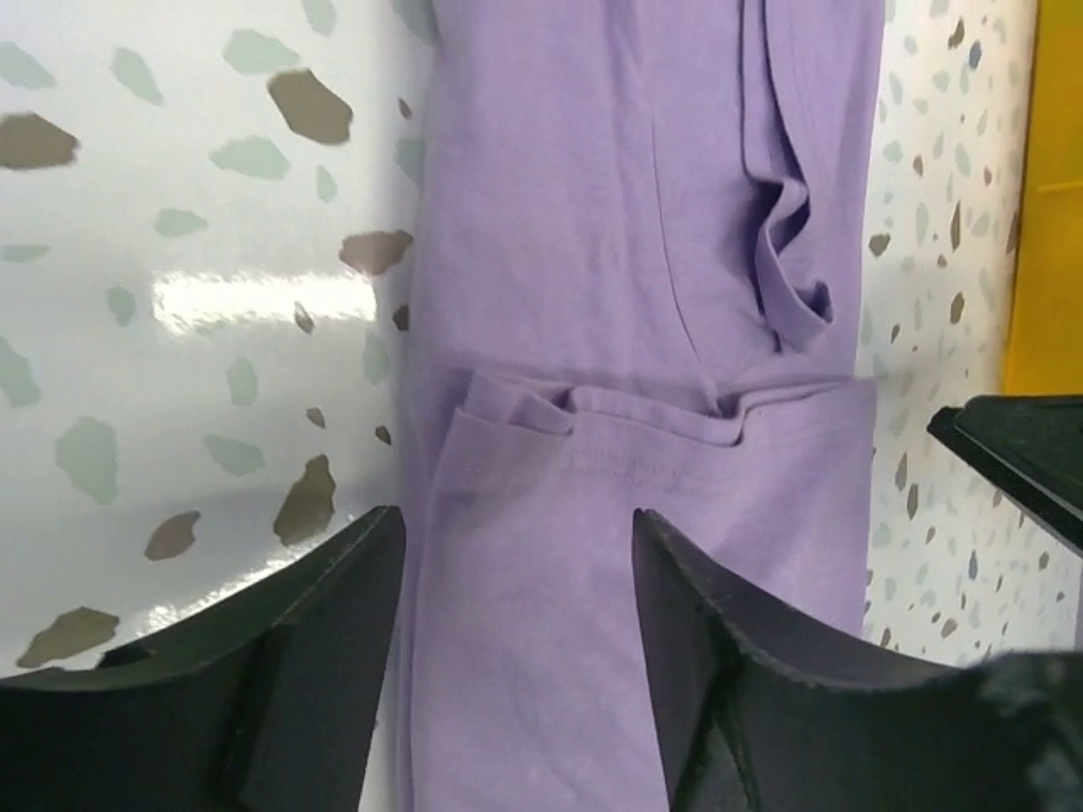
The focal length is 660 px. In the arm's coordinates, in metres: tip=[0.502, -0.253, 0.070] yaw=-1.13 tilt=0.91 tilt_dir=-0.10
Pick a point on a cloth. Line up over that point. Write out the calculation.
Cloth: at (637, 295)
Where the gripper would land: (441, 489)
Error right in the picture ~ 0.074 m
Error up in the picture ~ 0.056 m
Picture right, in the arm's axes = (cos(yaw), sin(yaw)) = (cos(-1.13), sin(-1.13)) = (0.427, -0.904)
Picture up, in the arm's axes = (-sin(yaw), cos(yaw)) = (0.904, 0.427)
Move = error right * picture right + error up * picture up = 0.074 * (0.427, -0.904) + 0.056 * (0.904, 0.427) = (0.082, -0.043) m
New position = tip + move = (0.502, -0.253) + (0.082, -0.043) = (0.584, -0.296) m
Length of the move = sqrt(0.082**2 + (-0.043)**2) = 0.093 m
Lined up already (within 0.02 m)? 0.093 >= 0.02, so no
